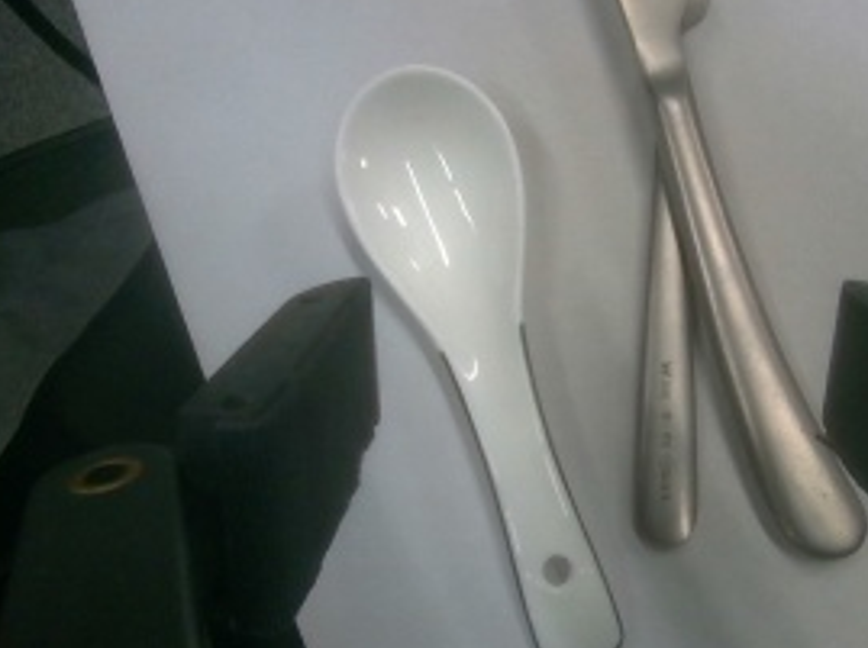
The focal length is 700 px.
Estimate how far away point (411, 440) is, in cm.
15.7
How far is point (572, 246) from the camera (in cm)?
17.2
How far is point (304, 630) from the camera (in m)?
0.144
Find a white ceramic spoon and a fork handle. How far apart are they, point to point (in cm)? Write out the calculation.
White ceramic spoon: pixel (443, 211), depth ≈ 16.3 cm
Fork handle: pixel (669, 420), depth ≈ 15.2 cm
Offset in the image plane ≈ 6.8 cm
Depth offset = 16.3 - 15.2 = 1.1 cm
Straight-line distance = sqrt(offset in the image plane^2 + depth offset^2) = sqrt(6.8^2 + 1.1^2) = 6.9 cm
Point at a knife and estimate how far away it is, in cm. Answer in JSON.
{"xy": [711, 259], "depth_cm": 16.2}
